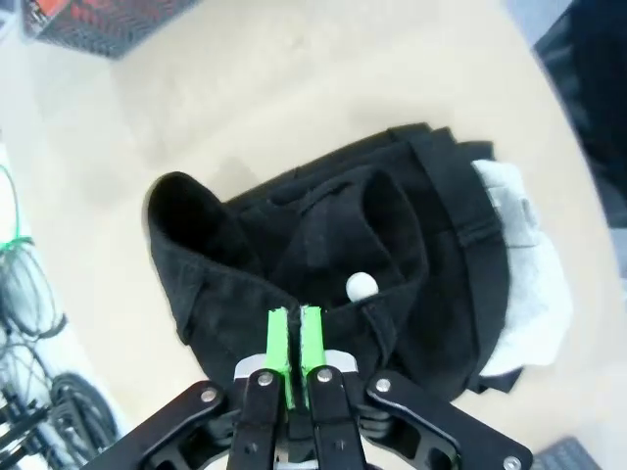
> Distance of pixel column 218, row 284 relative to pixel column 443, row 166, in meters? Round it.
0.15 meters
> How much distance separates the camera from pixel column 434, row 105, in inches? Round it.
11 inches
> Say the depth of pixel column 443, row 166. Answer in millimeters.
205 millimeters
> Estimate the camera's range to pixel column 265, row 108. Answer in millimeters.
298 millimeters
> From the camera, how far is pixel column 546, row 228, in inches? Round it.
11 inches
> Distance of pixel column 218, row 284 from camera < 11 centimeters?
No
